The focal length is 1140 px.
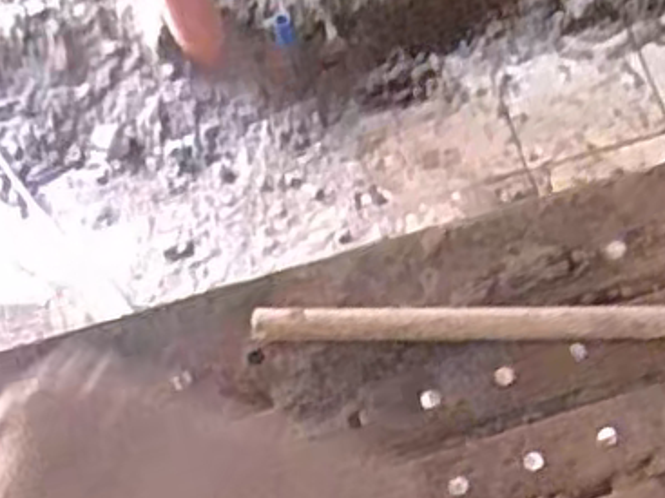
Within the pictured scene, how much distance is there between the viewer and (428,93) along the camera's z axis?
4.943 feet

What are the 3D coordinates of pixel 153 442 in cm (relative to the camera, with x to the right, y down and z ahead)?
(-3.3, 3.7, 22.1)

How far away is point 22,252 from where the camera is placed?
146.8 centimetres

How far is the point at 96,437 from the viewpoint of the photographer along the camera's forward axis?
208 mm

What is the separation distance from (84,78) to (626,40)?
2.292ft

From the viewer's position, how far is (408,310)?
2.396ft

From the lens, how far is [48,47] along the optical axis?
1490 millimetres

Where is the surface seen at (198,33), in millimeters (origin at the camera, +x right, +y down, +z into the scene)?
(-157, -258, 1430)

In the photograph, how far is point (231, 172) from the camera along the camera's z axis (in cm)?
149.1

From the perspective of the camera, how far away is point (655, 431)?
0.71 m

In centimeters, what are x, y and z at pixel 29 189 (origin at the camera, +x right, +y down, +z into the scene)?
(-37.1, -7.2, 149.6)

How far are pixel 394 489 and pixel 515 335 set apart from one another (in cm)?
40.8

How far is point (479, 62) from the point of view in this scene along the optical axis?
151.3 cm

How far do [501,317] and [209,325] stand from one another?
0.619ft

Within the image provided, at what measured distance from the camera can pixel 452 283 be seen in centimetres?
75.7

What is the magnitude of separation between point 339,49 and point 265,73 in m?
0.10

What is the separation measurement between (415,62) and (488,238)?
78.5 cm

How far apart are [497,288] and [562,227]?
0.06 meters
